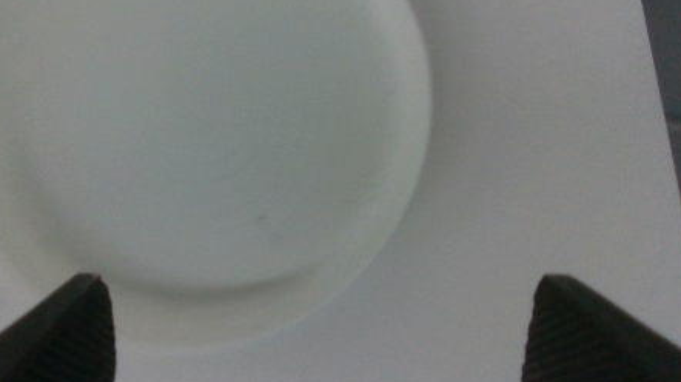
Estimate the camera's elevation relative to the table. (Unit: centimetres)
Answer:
28.3 cm
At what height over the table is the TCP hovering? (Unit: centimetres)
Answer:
16.1 cm
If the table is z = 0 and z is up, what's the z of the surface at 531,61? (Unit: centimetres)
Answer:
0.0 cm
